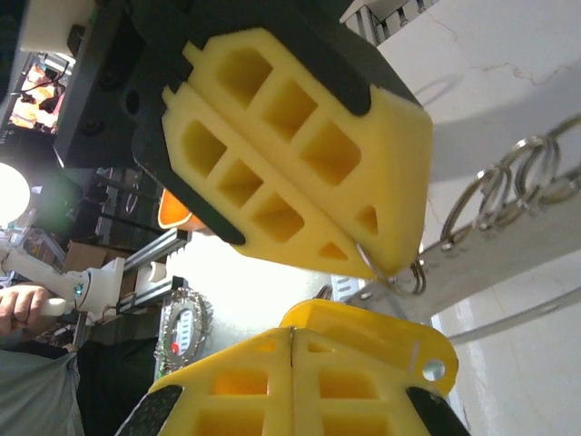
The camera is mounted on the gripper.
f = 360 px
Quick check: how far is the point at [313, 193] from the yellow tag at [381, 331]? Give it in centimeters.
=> roughly 4.2 cm
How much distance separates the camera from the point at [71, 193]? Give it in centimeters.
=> roughly 240.2 cm
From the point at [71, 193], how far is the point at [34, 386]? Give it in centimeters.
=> roughly 194.1 cm
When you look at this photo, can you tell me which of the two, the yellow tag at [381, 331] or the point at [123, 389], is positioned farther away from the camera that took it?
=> the point at [123, 389]
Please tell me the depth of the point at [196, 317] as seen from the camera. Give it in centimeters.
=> roughly 64.5 cm
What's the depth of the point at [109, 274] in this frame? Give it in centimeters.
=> roughly 90.9 cm
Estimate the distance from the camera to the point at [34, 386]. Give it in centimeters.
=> roughly 77.9 cm
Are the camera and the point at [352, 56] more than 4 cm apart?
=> yes
